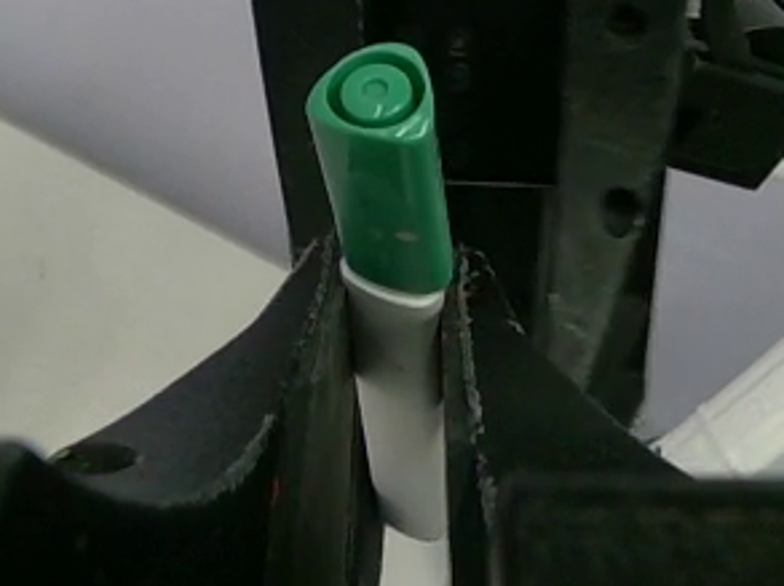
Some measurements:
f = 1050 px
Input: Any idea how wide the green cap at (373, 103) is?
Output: About 1.3 centimetres, judging by the image.
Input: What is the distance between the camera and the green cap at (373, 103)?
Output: The green cap at (373, 103) sits about 11.0 centimetres away.
